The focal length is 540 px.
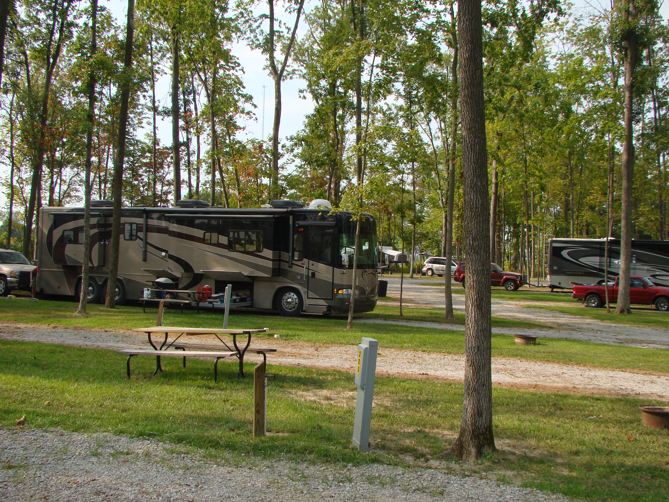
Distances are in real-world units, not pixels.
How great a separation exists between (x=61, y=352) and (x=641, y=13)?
75.8 ft

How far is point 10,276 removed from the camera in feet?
70.7

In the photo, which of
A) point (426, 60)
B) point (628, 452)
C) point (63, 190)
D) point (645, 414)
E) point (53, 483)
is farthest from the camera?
point (63, 190)

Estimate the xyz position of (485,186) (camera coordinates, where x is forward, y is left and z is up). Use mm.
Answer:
(5211, -1476, 628)

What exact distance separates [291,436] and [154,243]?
14.0 m

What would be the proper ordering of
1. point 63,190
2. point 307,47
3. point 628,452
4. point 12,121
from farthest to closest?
point 63,190 > point 12,121 > point 307,47 > point 628,452

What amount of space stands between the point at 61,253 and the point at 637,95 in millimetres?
23088

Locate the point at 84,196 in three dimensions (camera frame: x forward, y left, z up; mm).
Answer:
(14521, 6650, 1449)

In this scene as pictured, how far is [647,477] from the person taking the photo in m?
4.63

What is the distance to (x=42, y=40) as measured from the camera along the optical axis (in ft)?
87.5

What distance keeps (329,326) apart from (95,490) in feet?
34.5

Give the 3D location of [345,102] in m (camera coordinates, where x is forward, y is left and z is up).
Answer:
(24.95, -0.54, 6.89)

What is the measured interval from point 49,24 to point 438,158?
20.7m

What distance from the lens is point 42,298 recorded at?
20.2m

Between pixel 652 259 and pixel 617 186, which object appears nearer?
pixel 652 259

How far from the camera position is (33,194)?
27.5 meters

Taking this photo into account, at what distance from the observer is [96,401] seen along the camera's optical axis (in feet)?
20.2

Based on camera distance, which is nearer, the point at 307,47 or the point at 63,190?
the point at 307,47

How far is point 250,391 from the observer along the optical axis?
23.1 ft

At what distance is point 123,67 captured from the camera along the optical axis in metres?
14.6

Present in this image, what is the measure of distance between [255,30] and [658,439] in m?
24.6

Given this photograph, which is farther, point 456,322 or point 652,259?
point 652,259

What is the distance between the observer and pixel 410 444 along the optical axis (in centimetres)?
539
